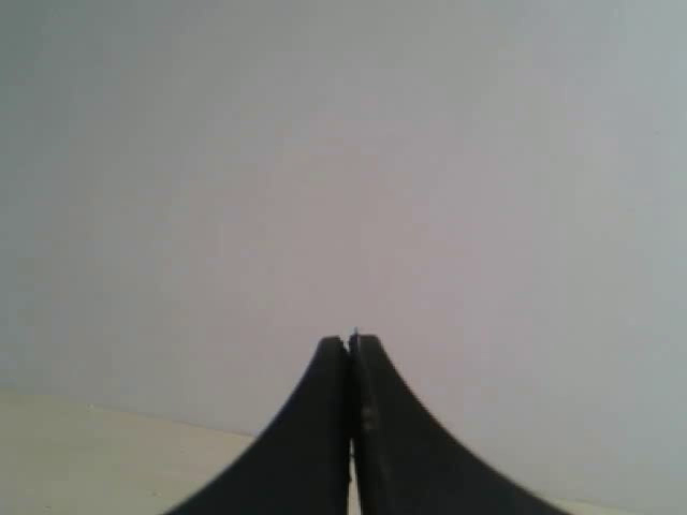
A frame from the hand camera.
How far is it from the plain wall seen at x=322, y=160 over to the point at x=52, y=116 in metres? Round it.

The distance of the plain wall seen at x=322, y=160 from the point at x=52, y=116 is about 0.30 m.

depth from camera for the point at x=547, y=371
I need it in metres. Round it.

The estimated depth of the point at x=547, y=371 from the camera is 0.72 m.

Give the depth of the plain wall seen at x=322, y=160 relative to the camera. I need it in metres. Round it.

The camera is separated from the plain wall seen at x=322, y=160 by 0.62 m.

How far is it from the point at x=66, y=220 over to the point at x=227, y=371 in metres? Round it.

Going straight from the point at x=66, y=220 to the point at x=227, y=371 covers 0.26 m.

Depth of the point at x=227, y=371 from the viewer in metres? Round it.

The z-distance from the camera to the point at x=227, y=371 is 0.66 m.

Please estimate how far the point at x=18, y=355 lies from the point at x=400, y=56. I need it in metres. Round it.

The estimated distance from the point at x=400, y=56 to the point at x=18, y=355 is 0.57 m.

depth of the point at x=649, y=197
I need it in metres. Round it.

In this image, the depth of the point at x=649, y=197 is roughly 0.69 m.

